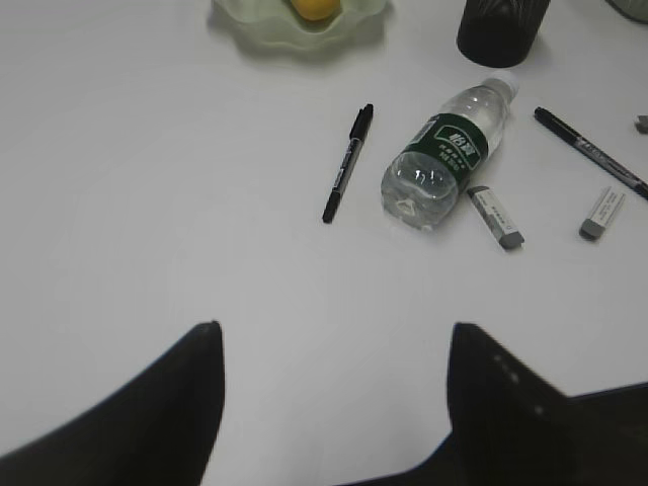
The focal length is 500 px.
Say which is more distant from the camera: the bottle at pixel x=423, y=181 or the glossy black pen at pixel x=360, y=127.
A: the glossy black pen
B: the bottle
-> A: the glossy black pen
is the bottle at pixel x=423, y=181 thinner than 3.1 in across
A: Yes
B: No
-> A: Yes
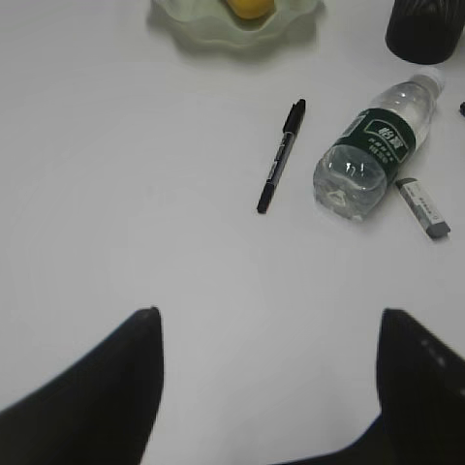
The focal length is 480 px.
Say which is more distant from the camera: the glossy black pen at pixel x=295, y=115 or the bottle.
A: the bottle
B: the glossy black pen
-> B: the glossy black pen
